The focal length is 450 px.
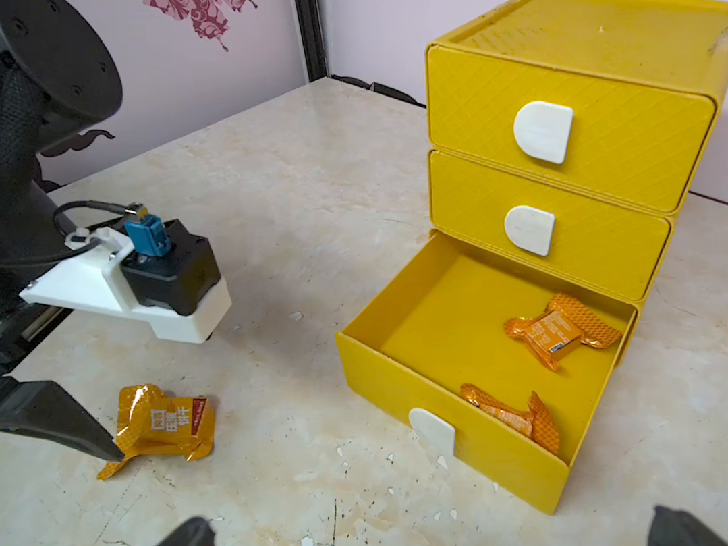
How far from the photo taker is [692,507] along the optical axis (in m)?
0.278

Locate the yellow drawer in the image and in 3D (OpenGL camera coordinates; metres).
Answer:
(575,123), at (0.137, 0.090, -0.276)

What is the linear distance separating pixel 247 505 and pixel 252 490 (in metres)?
0.010

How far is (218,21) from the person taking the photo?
32.60 inches

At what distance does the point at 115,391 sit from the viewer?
1.387 ft

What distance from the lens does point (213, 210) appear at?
611mm

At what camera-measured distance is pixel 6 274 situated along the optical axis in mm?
264

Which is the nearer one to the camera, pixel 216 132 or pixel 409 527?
pixel 409 527

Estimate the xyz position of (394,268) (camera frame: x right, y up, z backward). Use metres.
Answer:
(0.036, 0.005, -0.496)

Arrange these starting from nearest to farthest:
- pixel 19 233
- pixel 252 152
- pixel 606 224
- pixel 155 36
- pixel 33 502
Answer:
pixel 19 233
pixel 606 224
pixel 33 502
pixel 252 152
pixel 155 36

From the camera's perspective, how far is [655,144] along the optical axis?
9.83 inches

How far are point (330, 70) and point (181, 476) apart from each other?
2.724ft

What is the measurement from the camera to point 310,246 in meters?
0.537

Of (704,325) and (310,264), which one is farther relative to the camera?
(310,264)

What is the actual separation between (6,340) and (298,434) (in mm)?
188

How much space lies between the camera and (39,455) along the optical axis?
388 millimetres

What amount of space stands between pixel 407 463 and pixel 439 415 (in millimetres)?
49

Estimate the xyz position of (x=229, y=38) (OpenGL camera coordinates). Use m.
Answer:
(-0.225, 0.381, -0.849)
